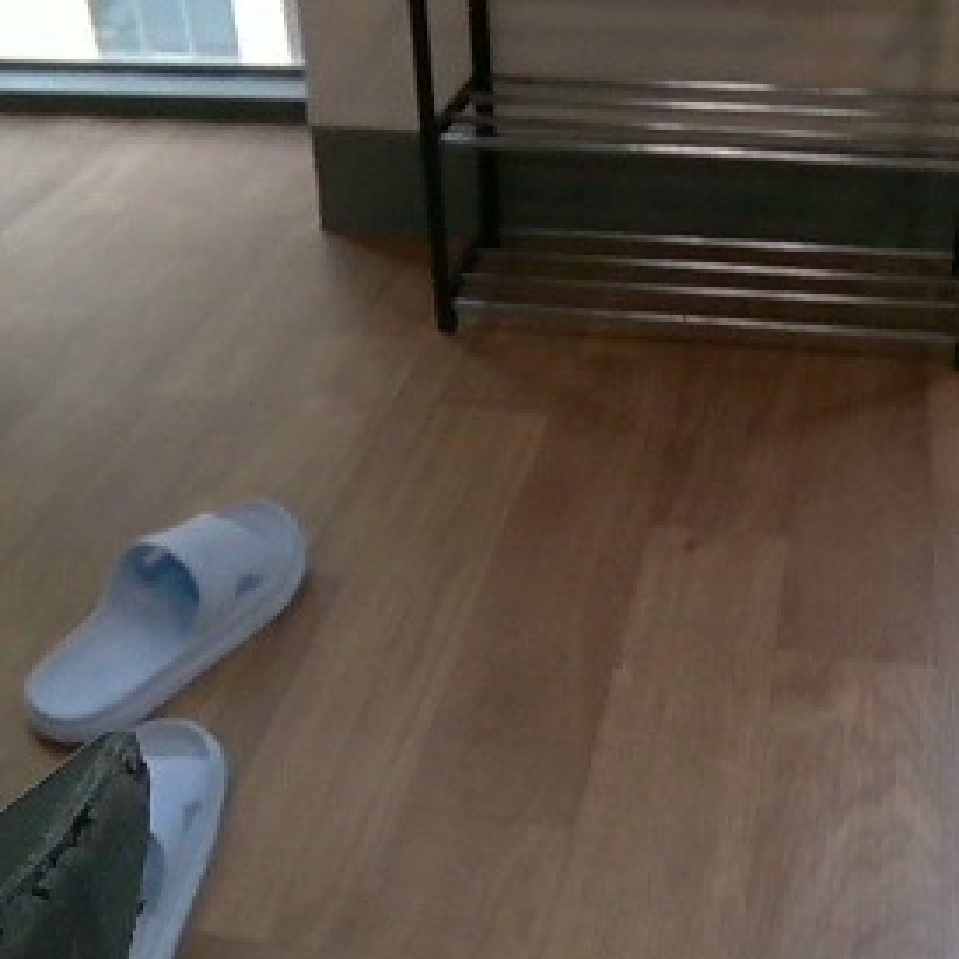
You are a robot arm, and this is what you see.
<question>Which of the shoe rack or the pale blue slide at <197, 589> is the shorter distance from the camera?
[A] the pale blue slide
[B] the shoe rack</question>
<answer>[A] the pale blue slide</answer>
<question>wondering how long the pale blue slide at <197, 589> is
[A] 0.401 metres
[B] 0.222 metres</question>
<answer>[B] 0.222 metres</answer>
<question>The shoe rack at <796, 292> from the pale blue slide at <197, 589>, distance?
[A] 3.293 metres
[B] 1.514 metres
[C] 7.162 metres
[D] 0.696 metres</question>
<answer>[D] 0.696 metres</answer>
